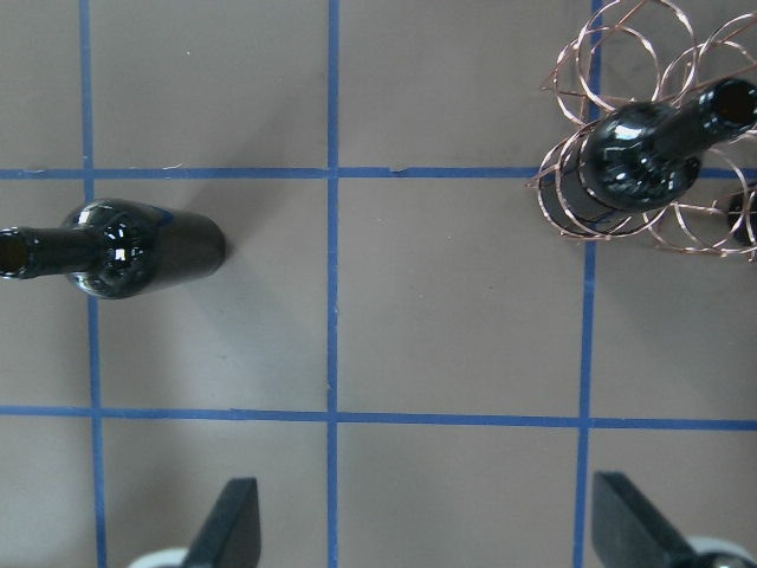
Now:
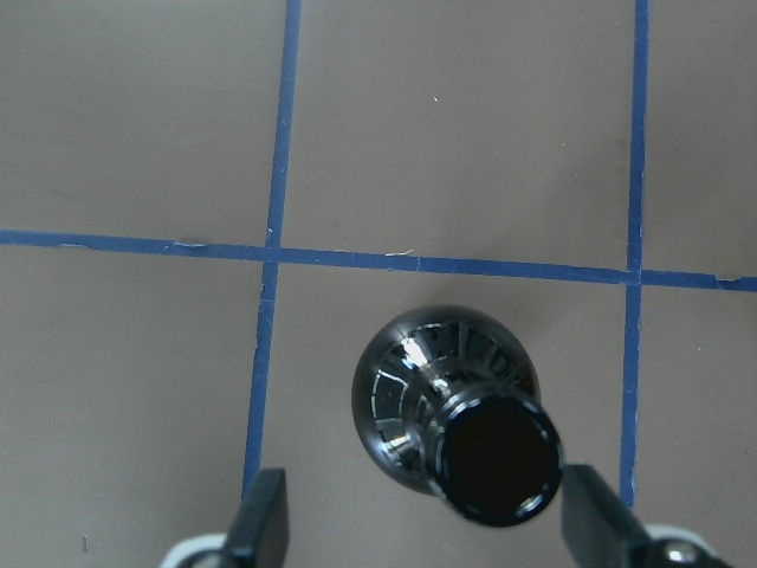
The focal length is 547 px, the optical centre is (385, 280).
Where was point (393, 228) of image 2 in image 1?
[167, 150]
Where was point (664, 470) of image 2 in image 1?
[356, 301]
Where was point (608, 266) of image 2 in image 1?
[315, 166]
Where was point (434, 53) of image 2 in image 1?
[185, 17]
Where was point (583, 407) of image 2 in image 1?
[302, 264]
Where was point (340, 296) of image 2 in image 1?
[136, 199]
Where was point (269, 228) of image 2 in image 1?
[84, 156]
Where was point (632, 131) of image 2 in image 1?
[329, 66]
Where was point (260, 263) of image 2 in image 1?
[82, 180]
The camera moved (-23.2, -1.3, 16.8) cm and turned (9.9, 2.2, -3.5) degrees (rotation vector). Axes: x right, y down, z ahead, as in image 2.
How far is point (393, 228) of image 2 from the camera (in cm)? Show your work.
Match in image 1: (167, 150)
Lens distortion: small
With the camera's turn undone = (167, 150) rotated by (-9.9, -2.2, 3.5) degrees = (154, 232)
Parallax in x = 154 - 393 = -239 px
Pixels from centre = 154 - 385 = -231 px
Depth = (focal length * move right - pixels from centre * move ahead) / parallax = (547 * (-23.2) - (-231) * 16.8) / (-239) = (-12690.4 - (-3880.8)) / (-239) = -8809.6 / (-239) = 36.9 cm
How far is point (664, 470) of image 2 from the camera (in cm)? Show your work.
Match in image 1: (356, 301)
Lens distortion: small
With the camera's turn undone = (356, 301) rotated by (-9.9, -2.2, 3.5) degrees = (330, 395)
Parallax in x = 330 - 664 = -334 px
Pixels from centre = 330 - 385 = -55 px
Depth = (focal length * move right - pixels from centre * move ahead) / parallax = (547 * (-23.2) - (-55) * 16.8) / (-334) = (-12690.4 - (-924)) / (-334) = -11766.4 / (-334) = 35.2 cm
